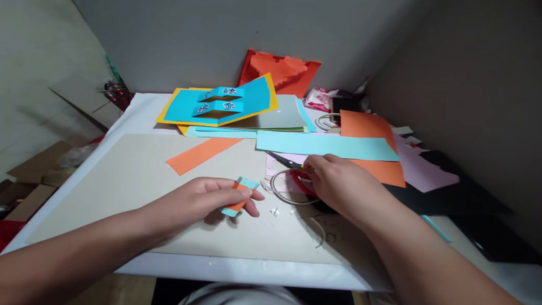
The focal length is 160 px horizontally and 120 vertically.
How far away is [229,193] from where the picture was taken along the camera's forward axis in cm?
15.5

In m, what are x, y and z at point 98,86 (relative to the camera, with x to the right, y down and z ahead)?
(-1.457, -0.769, 1.093)

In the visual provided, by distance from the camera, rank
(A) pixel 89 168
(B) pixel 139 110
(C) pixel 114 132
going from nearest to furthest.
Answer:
(A) pixel 89 168 < (C) pixel 114 132 < (B) pixel 139 110

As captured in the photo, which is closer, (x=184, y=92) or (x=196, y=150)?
(x=196, y=150)

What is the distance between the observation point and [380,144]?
41.4cm

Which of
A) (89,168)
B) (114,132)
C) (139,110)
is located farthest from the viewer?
(139,110)

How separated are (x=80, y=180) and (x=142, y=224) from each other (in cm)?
23.1

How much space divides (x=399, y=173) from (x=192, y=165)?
386mm

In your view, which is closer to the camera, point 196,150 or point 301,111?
point 196,150

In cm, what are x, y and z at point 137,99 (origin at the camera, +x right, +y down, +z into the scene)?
(-42.9, -23.3, 44.5)

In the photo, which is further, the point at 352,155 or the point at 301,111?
the point at 301,111

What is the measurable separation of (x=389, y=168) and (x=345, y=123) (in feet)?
0.549

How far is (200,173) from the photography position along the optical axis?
0.892 feet

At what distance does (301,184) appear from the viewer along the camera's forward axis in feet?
0.986

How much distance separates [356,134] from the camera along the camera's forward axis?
432mm

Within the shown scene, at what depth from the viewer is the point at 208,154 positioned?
12.06 inches

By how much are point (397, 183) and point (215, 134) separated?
36.4 centimetres

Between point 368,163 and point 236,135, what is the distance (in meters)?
0.273

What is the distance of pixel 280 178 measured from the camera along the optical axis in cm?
30.0

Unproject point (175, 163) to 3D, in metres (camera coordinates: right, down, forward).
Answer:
(-0.179, 0.028, 0.274)

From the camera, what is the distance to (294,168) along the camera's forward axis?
1.071 ft

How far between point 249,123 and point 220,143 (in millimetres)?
111

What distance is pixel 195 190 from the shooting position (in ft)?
0.520
